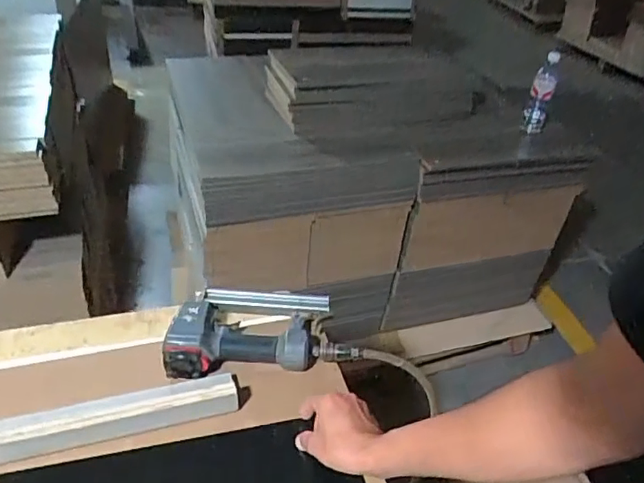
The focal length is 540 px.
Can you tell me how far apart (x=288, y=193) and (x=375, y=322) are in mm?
559

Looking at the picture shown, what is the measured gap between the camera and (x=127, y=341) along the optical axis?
812 mm

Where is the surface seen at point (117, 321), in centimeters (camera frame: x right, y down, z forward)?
(-31.3, 12.2, 83.8)

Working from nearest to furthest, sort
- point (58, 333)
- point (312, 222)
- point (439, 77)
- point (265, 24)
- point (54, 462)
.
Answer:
1. point (54, 462)
2. point (58, 333)
3. point (312, 222)
4. point (439, 77)
5. point (265, 24)

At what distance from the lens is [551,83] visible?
130.4 centimetres

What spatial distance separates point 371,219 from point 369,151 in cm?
16.8

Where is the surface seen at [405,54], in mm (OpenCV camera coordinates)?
(212, -473, 1373)

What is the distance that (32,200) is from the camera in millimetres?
1129

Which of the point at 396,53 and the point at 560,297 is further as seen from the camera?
the point at 560,297

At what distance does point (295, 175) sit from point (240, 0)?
3.001 ft

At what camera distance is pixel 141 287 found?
1970 mm

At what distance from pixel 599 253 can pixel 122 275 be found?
157.8 centimetres

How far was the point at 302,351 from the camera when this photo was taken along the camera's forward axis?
76.6 centimetres

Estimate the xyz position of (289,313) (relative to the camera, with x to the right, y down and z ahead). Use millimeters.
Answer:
(-51, 112, 844)

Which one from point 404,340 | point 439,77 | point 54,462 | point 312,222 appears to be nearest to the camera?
point 54,462

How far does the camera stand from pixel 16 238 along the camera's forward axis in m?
1.197

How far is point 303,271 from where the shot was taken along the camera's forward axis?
4.732ft

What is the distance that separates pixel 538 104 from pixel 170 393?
110.8cm

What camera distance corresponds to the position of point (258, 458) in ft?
2.155

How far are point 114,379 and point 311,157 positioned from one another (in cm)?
65.0

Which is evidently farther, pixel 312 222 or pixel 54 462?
pixel 312 222

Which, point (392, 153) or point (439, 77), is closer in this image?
point (392, 153)

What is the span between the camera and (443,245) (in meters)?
1.474
